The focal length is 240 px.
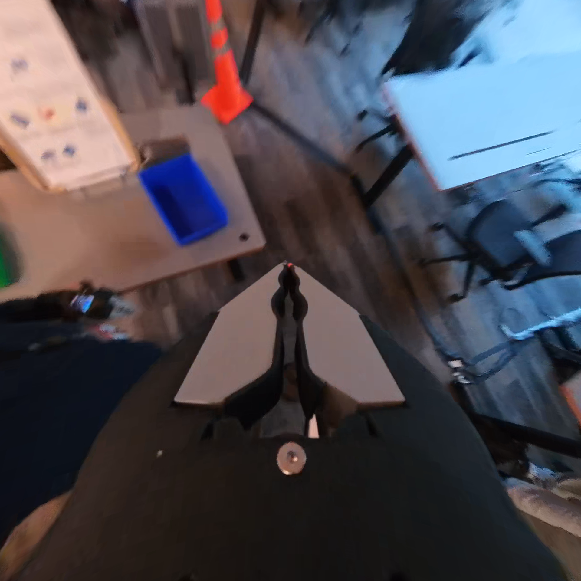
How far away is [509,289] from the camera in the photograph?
1673 mm

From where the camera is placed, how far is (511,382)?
1.935 meters

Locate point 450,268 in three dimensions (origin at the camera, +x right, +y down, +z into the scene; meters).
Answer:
(1.378, -0.186, 2.096)

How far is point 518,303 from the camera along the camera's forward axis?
7.008 ft

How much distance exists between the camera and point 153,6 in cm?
86.0

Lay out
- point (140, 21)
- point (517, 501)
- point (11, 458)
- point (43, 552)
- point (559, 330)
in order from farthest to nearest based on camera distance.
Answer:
point (559, 330), point (517, 501), point (140, 21), point (11, 458), point (43, 552)

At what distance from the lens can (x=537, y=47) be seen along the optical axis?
314.4 cm

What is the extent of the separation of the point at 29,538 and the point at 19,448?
120.0 cm

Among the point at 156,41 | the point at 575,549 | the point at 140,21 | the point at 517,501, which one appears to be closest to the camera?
the point at 140,21

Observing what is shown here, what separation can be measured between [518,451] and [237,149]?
9.403ft

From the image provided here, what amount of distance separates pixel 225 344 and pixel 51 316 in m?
0.764

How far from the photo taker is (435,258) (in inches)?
82.35

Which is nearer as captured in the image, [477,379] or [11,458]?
[11,458]

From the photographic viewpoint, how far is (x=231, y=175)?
1083 mm

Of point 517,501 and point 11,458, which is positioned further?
point 517,501

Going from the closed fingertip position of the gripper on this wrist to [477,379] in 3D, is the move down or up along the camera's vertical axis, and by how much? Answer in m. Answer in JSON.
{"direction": "down", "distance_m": 0.705}

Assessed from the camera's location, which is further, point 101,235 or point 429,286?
point 429,286

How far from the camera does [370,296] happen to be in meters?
1.903

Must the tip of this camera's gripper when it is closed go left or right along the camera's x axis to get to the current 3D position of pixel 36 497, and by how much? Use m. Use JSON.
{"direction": "left", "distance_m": 0.355}

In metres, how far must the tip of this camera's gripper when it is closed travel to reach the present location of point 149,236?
0.993

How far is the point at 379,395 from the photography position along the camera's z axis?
2.61 inches

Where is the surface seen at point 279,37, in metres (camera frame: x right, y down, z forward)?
(-0.111, -2.474, 2.382)

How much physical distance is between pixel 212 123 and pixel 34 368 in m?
1.147

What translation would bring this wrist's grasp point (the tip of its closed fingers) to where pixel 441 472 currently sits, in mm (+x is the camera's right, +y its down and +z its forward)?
(31, 50, -104)

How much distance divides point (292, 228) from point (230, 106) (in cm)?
111.9

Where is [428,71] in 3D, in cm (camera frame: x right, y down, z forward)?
(86.1, -136.5, 152.2)

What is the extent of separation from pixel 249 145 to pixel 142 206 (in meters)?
1.396
